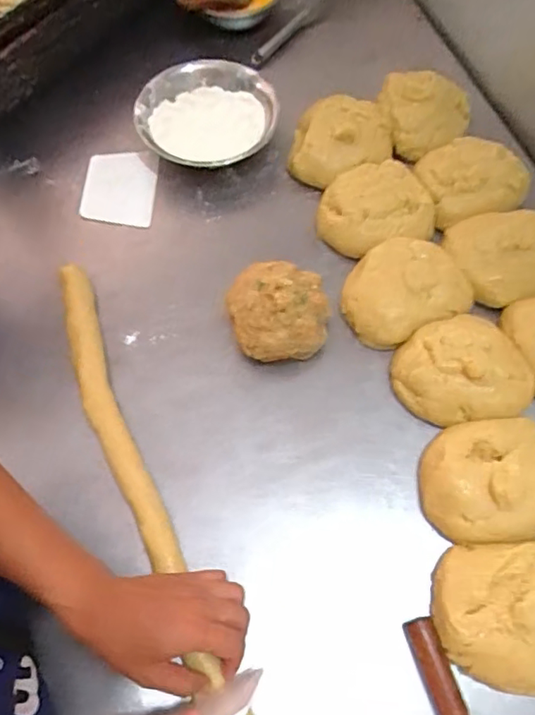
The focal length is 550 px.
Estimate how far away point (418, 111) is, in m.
0.733
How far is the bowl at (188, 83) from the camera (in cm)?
76.7
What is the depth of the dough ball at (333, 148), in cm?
75.1
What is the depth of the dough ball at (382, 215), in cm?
71.0
